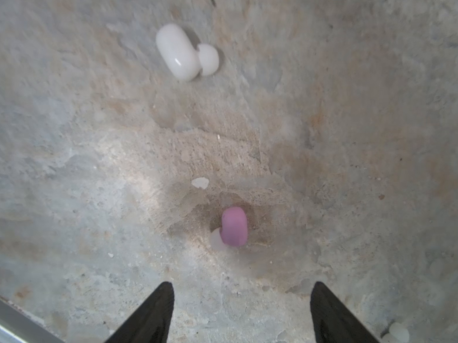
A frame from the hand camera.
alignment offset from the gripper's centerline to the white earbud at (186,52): left by 0.021 m, up by 0.096 m
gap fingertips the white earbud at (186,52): 0.105 m
